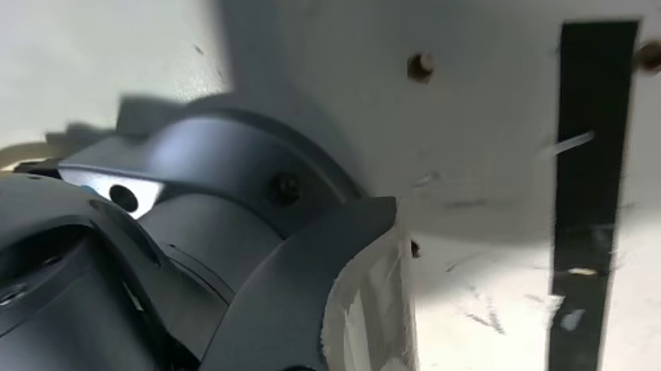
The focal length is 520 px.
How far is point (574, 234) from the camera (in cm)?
17.3
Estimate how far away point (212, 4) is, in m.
0.17
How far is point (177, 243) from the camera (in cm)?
15.9
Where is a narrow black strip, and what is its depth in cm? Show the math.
Position in the image: (592, 198)
Edge pixels: (554, 206), (616, 213)
Apparent span = sqrt((616 - 554)^2 + (213 - 206)^2) = 62 px
Physical span ≈ 1.9 cm
Depth = focal length * physical span / apparent span = 520 * 1.9 / 62 = 15.9 cm
